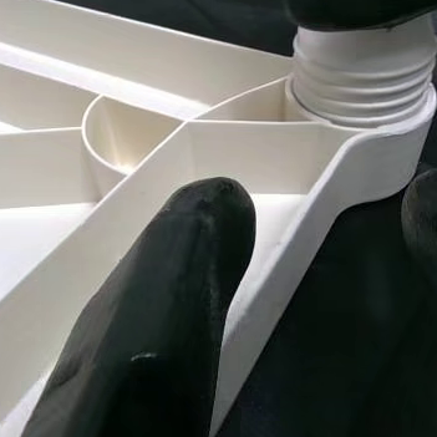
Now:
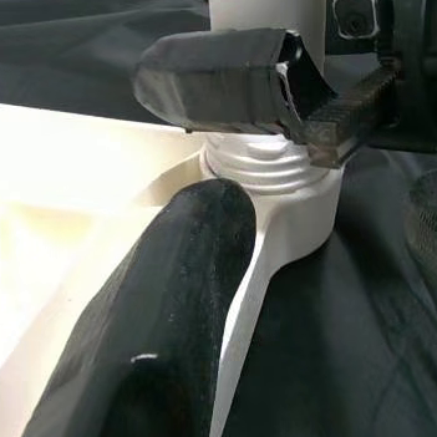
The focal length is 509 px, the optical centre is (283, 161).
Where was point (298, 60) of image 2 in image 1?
moved
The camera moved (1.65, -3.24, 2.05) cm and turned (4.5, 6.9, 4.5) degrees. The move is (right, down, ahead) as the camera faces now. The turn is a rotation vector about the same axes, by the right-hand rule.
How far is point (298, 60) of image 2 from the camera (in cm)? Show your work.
Match in image 1: it moved, so can't triangulate
Estimated depth: about 11.3 cm
